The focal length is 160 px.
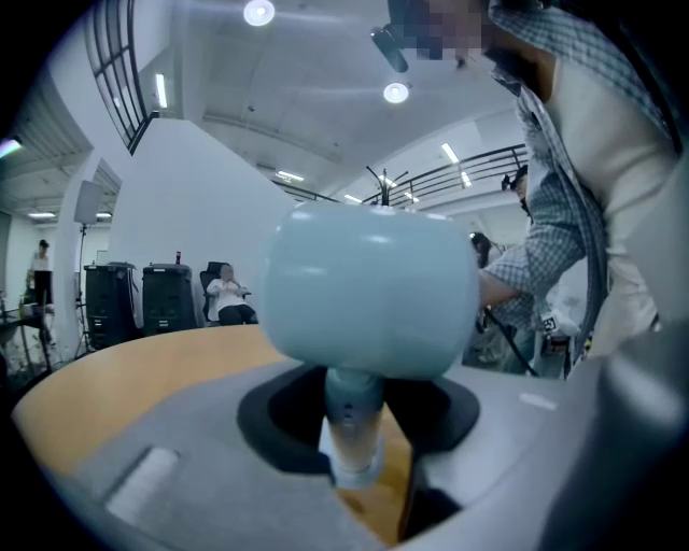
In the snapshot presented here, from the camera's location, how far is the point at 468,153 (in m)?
3.526

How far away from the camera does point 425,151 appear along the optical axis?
12.782ft

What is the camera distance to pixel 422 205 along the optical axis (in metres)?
3.275

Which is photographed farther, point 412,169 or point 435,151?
point 412,169

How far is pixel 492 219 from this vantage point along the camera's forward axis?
2.681 m

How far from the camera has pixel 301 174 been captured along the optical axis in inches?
222.74

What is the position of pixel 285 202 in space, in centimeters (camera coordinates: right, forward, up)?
(-105.9, 255.1, 125.2)

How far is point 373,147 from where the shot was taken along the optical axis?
169.04 inches

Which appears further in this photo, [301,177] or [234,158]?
[301,177]

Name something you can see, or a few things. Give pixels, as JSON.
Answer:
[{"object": "fan", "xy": [373, 291]}]

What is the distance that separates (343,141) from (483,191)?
13.784ft

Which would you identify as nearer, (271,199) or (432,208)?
(271,199)

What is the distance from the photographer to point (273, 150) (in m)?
4.380

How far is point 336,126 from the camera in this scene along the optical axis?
3677 mm

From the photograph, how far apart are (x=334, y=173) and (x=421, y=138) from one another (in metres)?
3.399

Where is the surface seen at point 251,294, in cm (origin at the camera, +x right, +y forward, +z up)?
(-143.0, 220.3, -27.9)

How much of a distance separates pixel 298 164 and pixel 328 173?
1.193 m

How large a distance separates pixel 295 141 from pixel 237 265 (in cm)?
456.6
